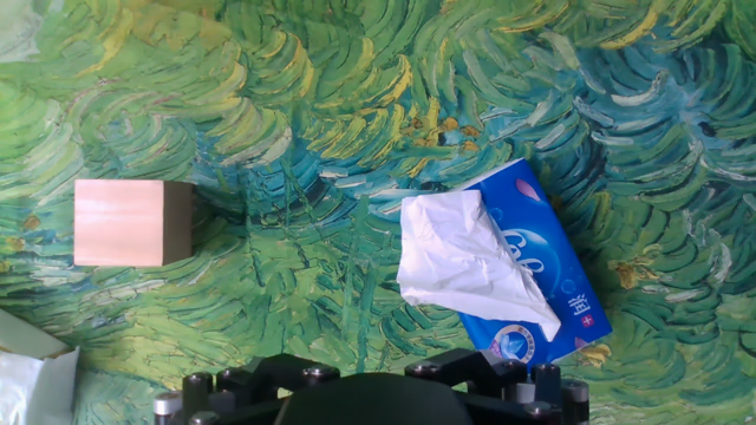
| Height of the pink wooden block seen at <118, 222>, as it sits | 6 cm |
